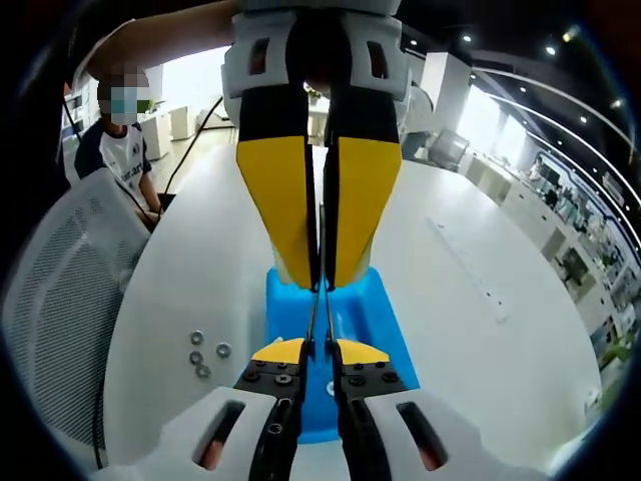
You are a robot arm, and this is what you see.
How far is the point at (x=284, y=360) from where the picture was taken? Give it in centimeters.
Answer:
8.1 cm
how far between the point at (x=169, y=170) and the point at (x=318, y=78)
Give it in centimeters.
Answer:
279.7 cm
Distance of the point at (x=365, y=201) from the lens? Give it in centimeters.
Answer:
6.0 cm
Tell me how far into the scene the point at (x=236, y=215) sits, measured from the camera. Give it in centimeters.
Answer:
35.5 cm
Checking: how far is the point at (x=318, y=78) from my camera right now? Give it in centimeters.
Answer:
7.9 cm
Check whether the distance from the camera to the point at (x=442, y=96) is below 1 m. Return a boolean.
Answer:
false
